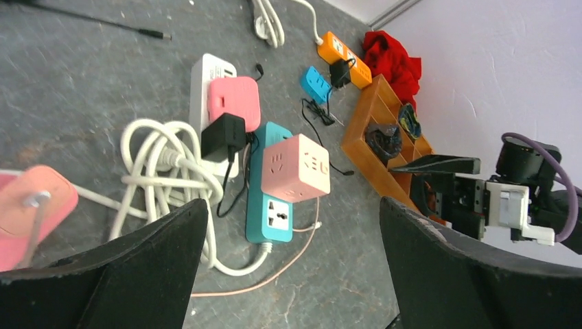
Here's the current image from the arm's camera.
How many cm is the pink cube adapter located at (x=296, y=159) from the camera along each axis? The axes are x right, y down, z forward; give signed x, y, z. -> (0.1, -0.7, 32.6)
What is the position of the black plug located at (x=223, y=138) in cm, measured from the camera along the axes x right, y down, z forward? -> (-7.0, -2.6, 28.6)
